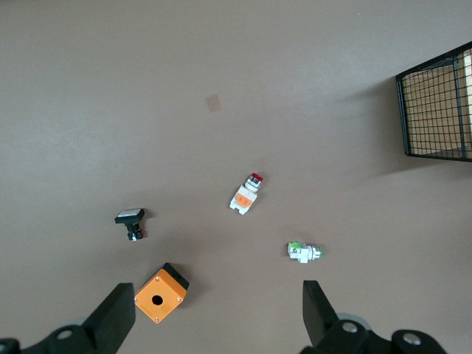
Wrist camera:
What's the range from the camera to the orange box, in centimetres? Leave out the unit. 55.6
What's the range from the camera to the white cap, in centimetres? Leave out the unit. 57.0
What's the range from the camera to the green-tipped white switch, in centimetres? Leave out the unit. 56.5
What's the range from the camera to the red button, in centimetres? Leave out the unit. 55.8
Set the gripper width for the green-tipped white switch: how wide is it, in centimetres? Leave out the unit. 3.9
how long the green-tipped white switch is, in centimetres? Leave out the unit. 6.9
